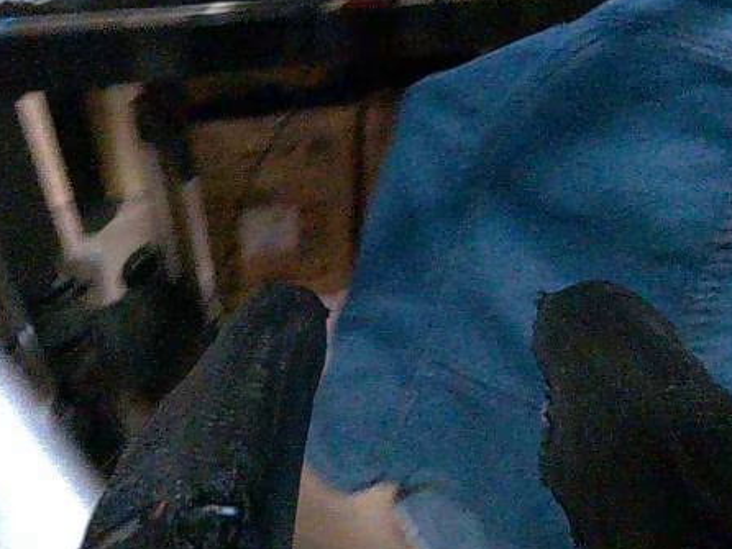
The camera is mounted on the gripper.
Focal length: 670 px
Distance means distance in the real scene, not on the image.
measured distance the spot at pixel x=560, y=51 to the spot at pixel x=586, y=140: 40mm
depth to the spot at pixel x=614, y=7: 267mm
depth of the spot at pixel x=580, y=151: 296mm
the spot at pixel x=391, y=372 distance to camera: 415mm
the spot at pixel x=115, y=15 or the spot at pixel x=560, y=51 farther away: The spot at pixel x=115, y=15
the spot at pixel x=586, y=140 vs the spot at pixel x=0, y=59 closest: The spot at pixel x=586, y=140
